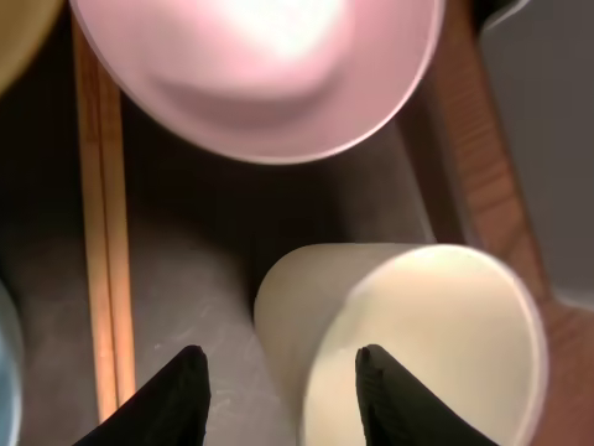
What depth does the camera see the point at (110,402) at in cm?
15.5cm

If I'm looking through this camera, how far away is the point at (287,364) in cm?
10.8cm

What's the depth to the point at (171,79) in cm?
15.1cm

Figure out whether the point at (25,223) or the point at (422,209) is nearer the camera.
The point at (25,223)

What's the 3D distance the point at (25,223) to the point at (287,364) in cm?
11.1cm

